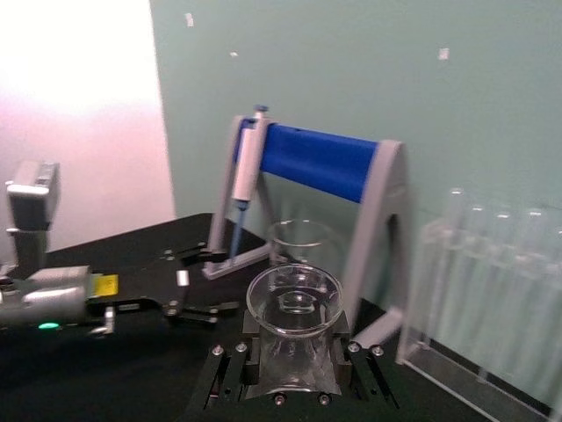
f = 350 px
front-most of the spot at (90,76), the spot at (374,172) - The spot at (374,172).
lens-to-spot at (491,186) distance - 14 inches.
camera-nearest of the spot at (202,180) and the spot at (460,341) - The spot at (460,341).
distance the spot at (202,180) to the spot at (374,172) - 25 inches.
